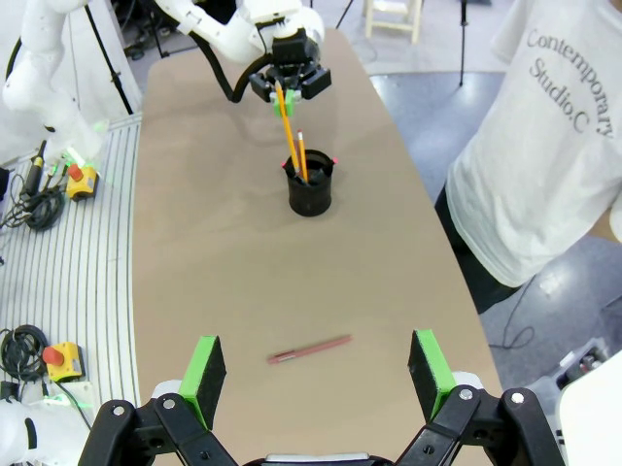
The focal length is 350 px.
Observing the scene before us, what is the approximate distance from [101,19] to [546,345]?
2886 millimetres

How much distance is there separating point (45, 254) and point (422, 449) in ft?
3.39

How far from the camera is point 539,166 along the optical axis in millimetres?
515

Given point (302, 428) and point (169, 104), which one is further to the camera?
point (169, 104)

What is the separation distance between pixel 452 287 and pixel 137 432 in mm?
592

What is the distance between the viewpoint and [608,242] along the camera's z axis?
1671 mm

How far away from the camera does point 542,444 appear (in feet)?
0.23

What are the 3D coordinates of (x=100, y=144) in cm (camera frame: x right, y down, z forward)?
(-65.4, -30.4, 93.3)

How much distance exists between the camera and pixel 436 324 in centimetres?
56.6

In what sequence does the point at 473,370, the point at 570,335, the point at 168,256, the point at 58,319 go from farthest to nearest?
1. the point at 570,335
2. the point at 58,319
3. the point at 168,256
4. the point at 473,370

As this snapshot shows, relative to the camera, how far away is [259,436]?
0.49m

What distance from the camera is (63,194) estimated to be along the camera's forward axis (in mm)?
871

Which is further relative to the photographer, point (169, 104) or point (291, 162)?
point (169, 104)

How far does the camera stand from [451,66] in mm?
2357

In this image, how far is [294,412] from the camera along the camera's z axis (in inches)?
19.95

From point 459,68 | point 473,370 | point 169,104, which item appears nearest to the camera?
point 473,370

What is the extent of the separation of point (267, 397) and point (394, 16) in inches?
124.70

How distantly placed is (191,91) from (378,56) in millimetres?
1999

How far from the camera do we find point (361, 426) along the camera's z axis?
494 mm

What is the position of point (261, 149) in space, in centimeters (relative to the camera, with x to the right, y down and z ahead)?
(-10.7, -19.9, 74.3)

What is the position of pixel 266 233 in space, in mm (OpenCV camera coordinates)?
(-82, -16, 649)

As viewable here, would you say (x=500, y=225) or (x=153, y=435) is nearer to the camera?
(x=153, y=435)

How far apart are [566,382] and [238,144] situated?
160.1cm
